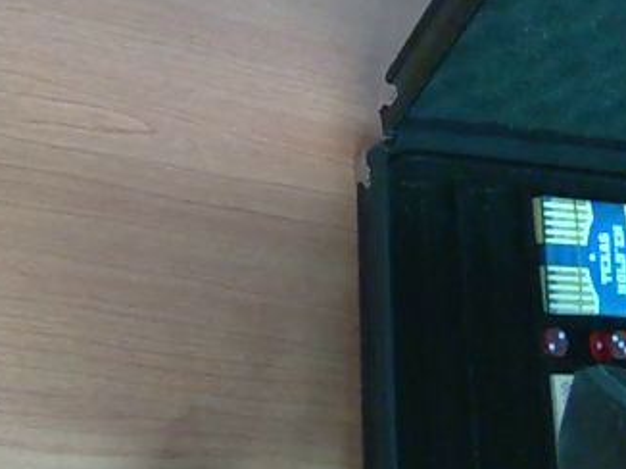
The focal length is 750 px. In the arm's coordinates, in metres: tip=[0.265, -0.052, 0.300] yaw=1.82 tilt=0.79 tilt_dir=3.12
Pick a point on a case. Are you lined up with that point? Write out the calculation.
Case: pixel (625, 43)
Going straight down, the gripper lands at: (62, 397)
Error right in the picture ≈ 0.256 m
Error up in the picture ≈ 0.165 m
Picture right, in the arm's axes = (cos(yaw), sin(yaw)) = (cos(1.82), sin(1.82)) = (-0.247, 0.969)
Picture up, in the arm's axes = (-sin(yaw), cos(yaw)) = (-0.969, -0.247)
Move = error right × picture right + error up × picture up = 0.256 × (-0.247, 0.969) + 0.165 × (-0.969, -0.247) = (-0.223, 0.207) m
New position = tip + move = (0.265, -0.052) + (-0.223, 0.207) = (0.042, 0.155) m
Length of the move = √((-0.223)² + 0.207²) = 0.304 m
Lined up (within 0.02 m)? 0.304 ≥ 0.02, so no
